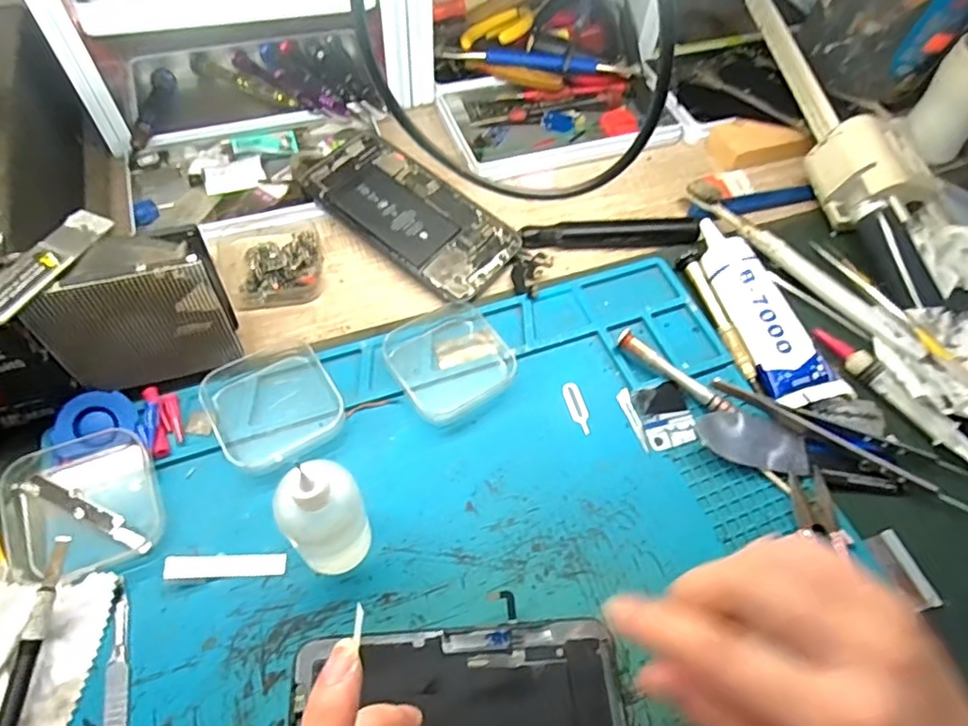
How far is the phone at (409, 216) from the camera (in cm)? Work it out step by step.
Edge pixels: (324, 155), (496, 278)
Real size across the view: about 14.4 cm
Size in the image = sqrt((496 - 324)^2 + (278 - 155)^2) = 211 px
Focal length: about 590 px
Distance from the camera = focal length * real size / size in the image = 590 * 14.4 / 211 = 40.3 cm
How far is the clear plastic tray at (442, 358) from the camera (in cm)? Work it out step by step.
Edge pixels: (415, 319), (478, 409)
Real size across the view: about 6.3 cm
Size in the image = sqrt((478 - 415)^2 + (409 - 319)^2) = 110 px
Distance from the camera = focal length * real size / size in the image = 590 * 6.3 / 110 = 33.8 cm
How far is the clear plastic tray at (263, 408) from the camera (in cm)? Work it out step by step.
Edge pixels: (213, 433), (333, 381)
Real size across the view: about 7.1 cm
Size in the image = sqrt((333 - 213)^2 + (433 - 381)^2) = 131 px
Distance from the camera = focal length * real size / size in the image = 590 * 7.1 / 131 = 32.0 cm
